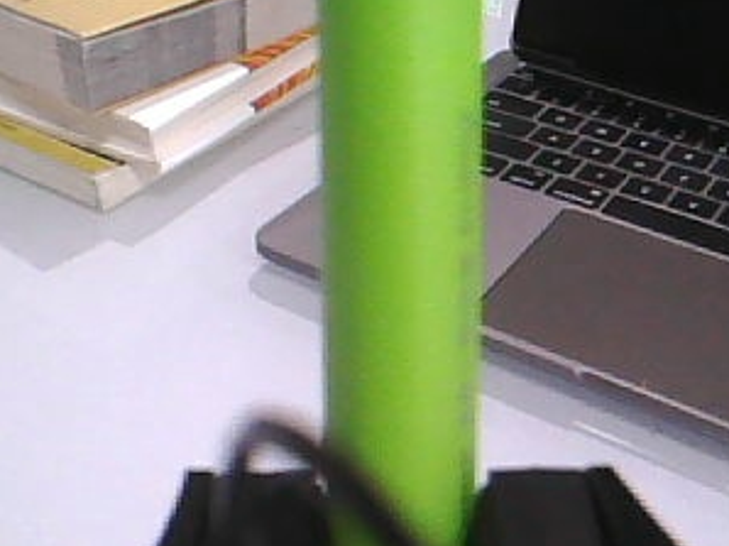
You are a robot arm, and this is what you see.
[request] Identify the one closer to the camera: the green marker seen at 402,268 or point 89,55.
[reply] The green marker seen at 402,268.
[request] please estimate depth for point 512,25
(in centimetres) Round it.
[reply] Approx. 57 centimetres.
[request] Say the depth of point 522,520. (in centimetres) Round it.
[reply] Approx. 10 centimetres.
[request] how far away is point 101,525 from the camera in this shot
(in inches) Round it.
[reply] Approx. 13 inches.
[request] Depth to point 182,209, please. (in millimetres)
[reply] Approx. 453 millimetres.
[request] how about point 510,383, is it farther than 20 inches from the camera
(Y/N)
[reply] N.
